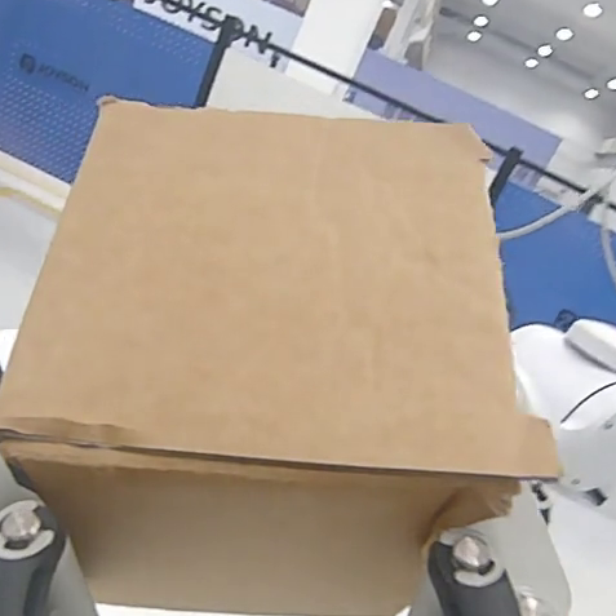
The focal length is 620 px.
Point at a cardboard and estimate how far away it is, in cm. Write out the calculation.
Position in the image: (257, 384)
Edge pixels: (15, 345), (515, 382)
Size in the image = sqrt((515 - 15)^2 + (382 - 345)^2) = 501 px
Real size ≈ 7.7 cm
Distance = focal length * real size / size in the image = 620 * 7.7 / 501 = 9.5 cm
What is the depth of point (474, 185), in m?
0.12
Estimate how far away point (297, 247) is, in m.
0.11
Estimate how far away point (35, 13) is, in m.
2.98
